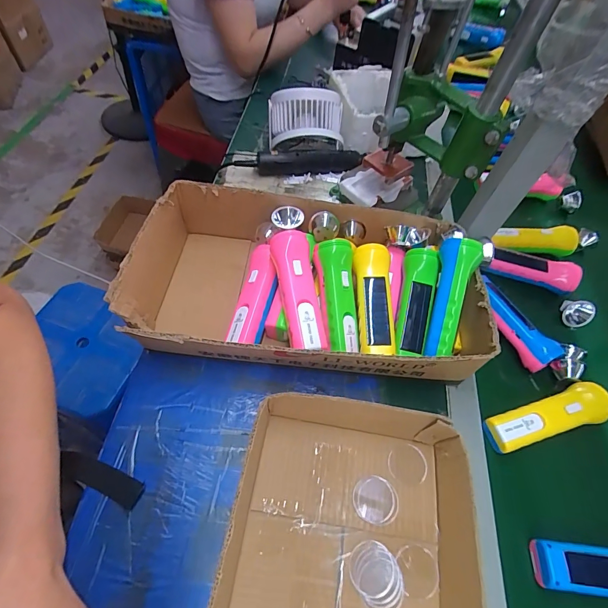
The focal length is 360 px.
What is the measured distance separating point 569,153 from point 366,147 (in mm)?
368

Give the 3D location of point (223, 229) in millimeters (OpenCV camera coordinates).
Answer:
(-123, -113, 546)

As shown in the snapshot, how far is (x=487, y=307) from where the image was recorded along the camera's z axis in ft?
1.381

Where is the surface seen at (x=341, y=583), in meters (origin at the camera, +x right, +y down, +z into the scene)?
(0.036, 0.270, 0.342)

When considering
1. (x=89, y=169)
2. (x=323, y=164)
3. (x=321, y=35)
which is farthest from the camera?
(x=89, y=169)

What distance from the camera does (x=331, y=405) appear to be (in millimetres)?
383

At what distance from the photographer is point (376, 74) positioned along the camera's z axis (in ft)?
2.417

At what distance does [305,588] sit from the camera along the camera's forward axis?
33.7 centimetres

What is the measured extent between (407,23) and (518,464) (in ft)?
3.145

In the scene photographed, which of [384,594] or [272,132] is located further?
[272,132]

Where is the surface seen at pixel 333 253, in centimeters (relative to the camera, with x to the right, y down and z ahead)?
(3.8, -6.3, 45.0)

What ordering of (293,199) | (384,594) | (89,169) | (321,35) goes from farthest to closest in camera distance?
1. (89,169)
2. (321,35)
3. (293,199)
4. (384,594)

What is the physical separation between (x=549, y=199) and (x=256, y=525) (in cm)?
78.0

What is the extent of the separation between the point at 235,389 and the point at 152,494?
5.36 inches

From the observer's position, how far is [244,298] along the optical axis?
465 millimetres

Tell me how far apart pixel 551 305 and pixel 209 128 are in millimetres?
1002

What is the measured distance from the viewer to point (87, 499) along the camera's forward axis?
368 millimetres

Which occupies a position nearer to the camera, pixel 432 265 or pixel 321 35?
pixel 432 265

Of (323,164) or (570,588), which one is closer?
(570,588)

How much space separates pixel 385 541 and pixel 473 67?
120.9cm

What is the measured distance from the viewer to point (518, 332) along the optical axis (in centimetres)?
49.3

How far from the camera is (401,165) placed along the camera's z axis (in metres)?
0.589

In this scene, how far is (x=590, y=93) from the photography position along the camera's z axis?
0.341 m
